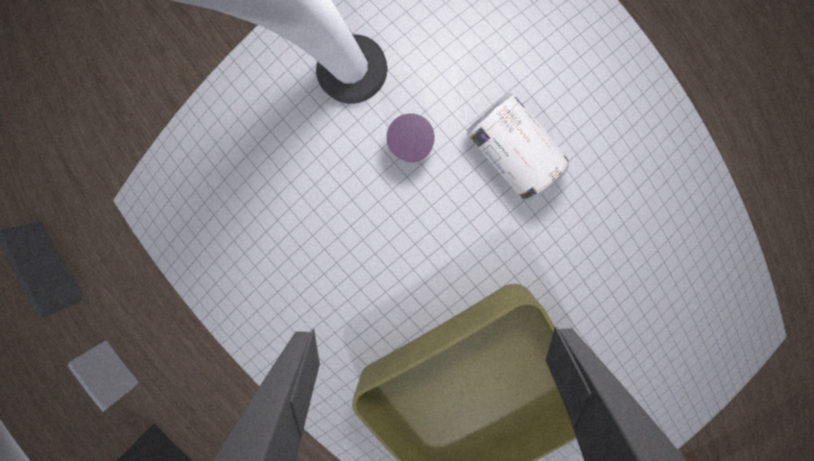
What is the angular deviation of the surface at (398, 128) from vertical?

90 degrees.

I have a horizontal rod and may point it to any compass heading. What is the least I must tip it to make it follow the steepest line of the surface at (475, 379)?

0 degrees.

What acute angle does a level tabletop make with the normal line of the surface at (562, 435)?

0 degrees.

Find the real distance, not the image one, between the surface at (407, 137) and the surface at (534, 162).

6 inches.

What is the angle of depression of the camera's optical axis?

81 degrees.

